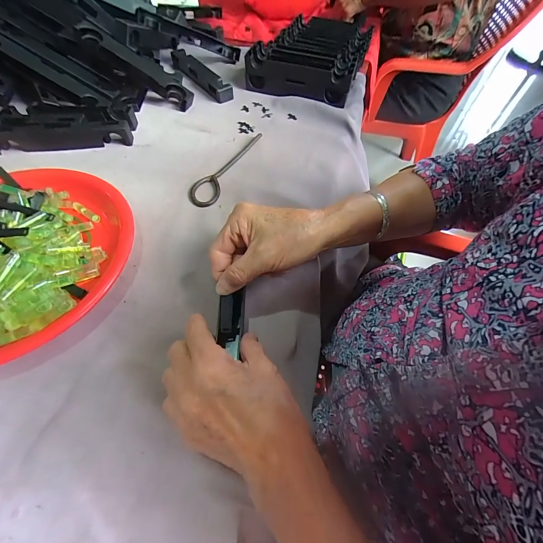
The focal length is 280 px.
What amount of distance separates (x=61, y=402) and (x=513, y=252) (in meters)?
0.383

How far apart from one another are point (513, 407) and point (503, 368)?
0.021m

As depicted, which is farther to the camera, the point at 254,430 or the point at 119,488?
the point at 119,488

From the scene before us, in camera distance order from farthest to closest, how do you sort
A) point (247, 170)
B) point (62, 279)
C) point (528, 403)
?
point (247, 170) → point (62, 279) → point (528, 403)

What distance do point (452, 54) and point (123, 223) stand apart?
93.2 cm

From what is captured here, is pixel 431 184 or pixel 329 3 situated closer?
pixel 431 184

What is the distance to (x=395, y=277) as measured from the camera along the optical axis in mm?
390

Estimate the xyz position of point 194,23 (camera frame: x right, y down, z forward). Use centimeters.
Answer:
(-18.1, -58.8, 66.2)

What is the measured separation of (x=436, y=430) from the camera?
21.2cm

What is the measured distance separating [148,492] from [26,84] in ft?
2.012

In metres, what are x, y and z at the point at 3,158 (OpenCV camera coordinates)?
(-0.402, -0.169, 0.419)

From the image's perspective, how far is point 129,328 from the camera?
0.924 feet

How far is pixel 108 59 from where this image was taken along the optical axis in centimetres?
45.7

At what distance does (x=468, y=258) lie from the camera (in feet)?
0.779

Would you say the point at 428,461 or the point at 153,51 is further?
the point at 153,51

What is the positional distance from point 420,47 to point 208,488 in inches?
41.67

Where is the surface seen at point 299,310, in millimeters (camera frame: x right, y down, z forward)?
(31, 42, 305)

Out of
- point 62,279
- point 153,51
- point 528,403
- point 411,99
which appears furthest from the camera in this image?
point 411,99

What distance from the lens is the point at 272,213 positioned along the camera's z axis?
250mm

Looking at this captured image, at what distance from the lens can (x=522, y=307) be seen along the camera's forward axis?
0.174 metres

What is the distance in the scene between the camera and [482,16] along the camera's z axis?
0.707 m

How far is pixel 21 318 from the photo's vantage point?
0.849ft

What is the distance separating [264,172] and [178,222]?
0.154 m
